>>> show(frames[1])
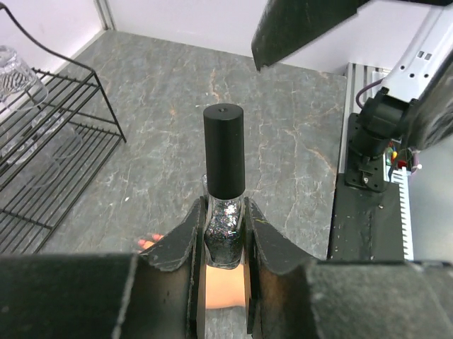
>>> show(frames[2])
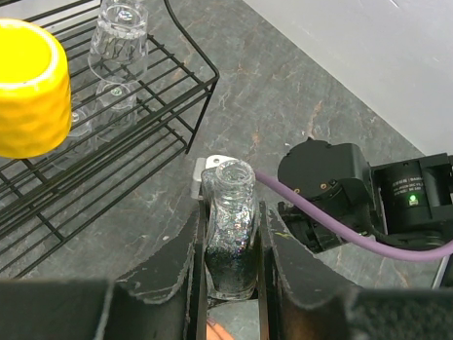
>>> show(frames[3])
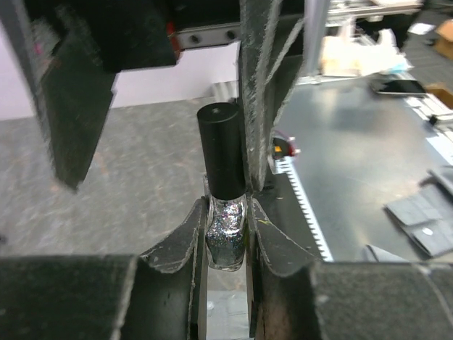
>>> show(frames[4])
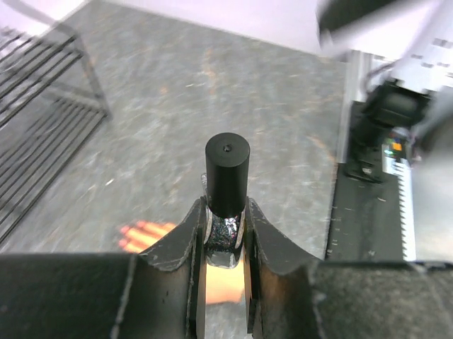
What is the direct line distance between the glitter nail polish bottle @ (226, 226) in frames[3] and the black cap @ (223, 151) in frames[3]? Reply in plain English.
I get 3.1 cm.
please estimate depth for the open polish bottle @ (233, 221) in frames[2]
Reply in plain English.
11.7 cm or so.
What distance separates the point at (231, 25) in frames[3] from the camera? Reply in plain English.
14.9 cm from the camera.
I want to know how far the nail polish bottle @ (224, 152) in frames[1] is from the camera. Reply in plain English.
Depth: 10.0 cm.
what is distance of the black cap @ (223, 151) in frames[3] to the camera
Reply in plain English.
The black cap @ (223, 151) in frames[3] sits about 10.0 cm away.
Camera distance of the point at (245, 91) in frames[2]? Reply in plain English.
The depth is 67.6 cm.
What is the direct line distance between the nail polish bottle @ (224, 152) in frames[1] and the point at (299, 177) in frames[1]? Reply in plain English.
Around 44.6 cm, point to point.
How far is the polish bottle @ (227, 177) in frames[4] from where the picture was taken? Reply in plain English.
About 9.1 cm.
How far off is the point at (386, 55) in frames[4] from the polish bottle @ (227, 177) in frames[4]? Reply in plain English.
Around 78.8 cm, point to point.
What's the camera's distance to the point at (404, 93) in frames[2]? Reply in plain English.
Estimated at 75.7 cm.
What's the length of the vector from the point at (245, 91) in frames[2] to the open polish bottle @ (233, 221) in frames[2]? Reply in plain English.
Just about 58.1 cm.
